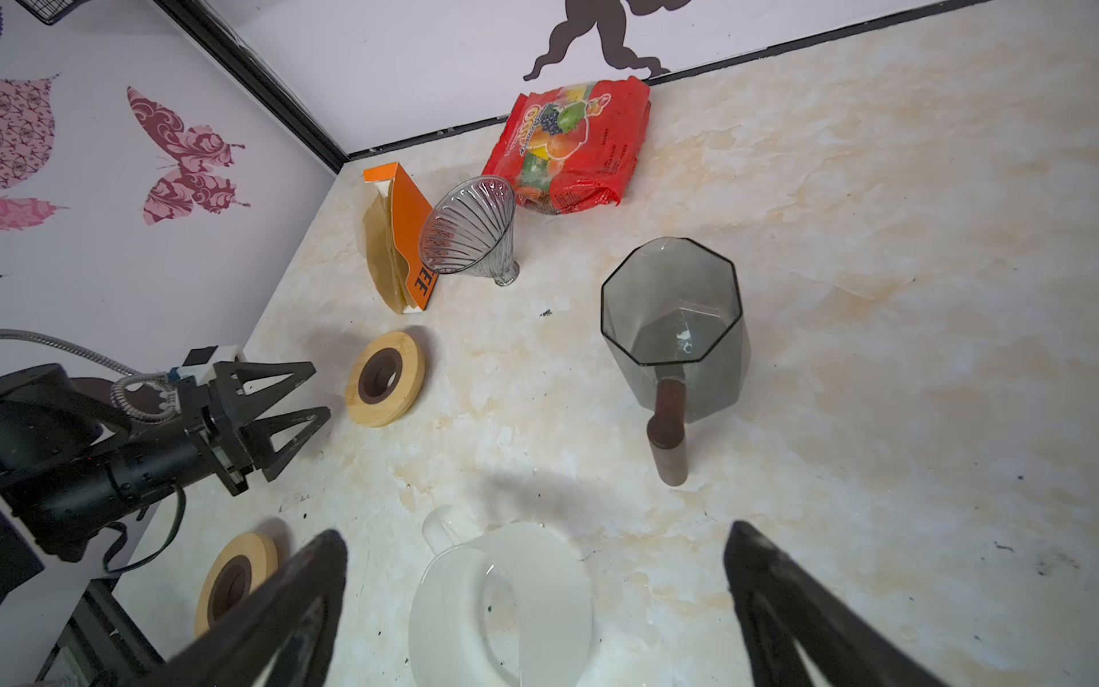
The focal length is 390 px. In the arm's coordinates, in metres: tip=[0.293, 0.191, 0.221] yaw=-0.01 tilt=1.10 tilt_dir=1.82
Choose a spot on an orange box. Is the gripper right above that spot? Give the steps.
Orange box: pixel (398, 210)
Where the gripper would land: (668, 571)
Offset right in the picture ≈ -0.208 m
Offset up in the picture ≈ 0.315 m
Picture right, in the arm's axes = (cos(yaw), sin(yaw)) = (cos(-0.01), sin(-0.01)) = (1.000, -0.010)
Picture up, in the arm's axes = (-sin(yaw), cos(yaw)) = (0.010, 1.000)
Move = offset right * picture right + offset up * picture up = -0.208 * (1.000, -0.010) + 0.315 * (0.010, 1.000) = (-0.205, 0.317) m
Goal = tip + move = (0.293, 0.191) + (-0.205, 0.317) = (0.088, 0.508) m
Length of the move = sqrt((-0.205)^2 + 0.317^2) = 0.378 m
Lined up (within 0.02 m)? 0.378 >= 0.02, so no
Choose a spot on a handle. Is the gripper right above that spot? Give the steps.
Handle: pixel (665, 430)
Where the gripper would land: (668, 571)
Offset right in the picture ≈ 0.024 m
Offset up in the picture ≈ 0.056 m
Picture right, in the arm's axes = (cos(yaw), sin(yaw)) = (cos(-0.01), sin(-0.01)) = (1.000, -0.010)
Picture up, in the arm's axes = (-sin(yaw), cos(yaw)) = (0.010, 1.000)
Move = offset right * picture right + offset up * picture up = 0.024 * (1.000, -0.010) + 0.056 * (0.010, 1.000) = (0.025, 0.056) m
Goal = tip + move = (0.293, 0.191) + (0.025, 0.056) = (0.318, 0.247) m
Length of the move = sqrt(0.025^2 + 0.056^2) = 0.061 m
Lined up (within 0.02 m)? 0.061 >= 0.02, so no
